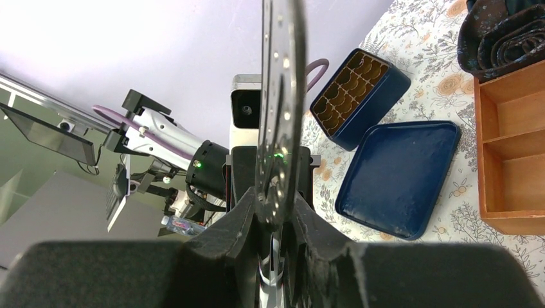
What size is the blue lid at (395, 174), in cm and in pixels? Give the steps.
True size ≈ 18.9 cm
Endpoints: (375, 228), (415, 122)
Size in the image = √((415 - 375)² + (228 - 122)²) = 113 px
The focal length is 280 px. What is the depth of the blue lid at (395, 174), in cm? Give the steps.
Distance = focal length · true size / size in the image = 280 · 18.9 / 113 = 46.8 cm
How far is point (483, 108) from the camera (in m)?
0.332
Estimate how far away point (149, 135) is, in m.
0.387
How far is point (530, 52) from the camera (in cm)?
28.9
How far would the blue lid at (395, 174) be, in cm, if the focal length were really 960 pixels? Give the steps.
Distance = focal length · true size / size in the image = 960 · 18.9 / 113 = 160.6 cm
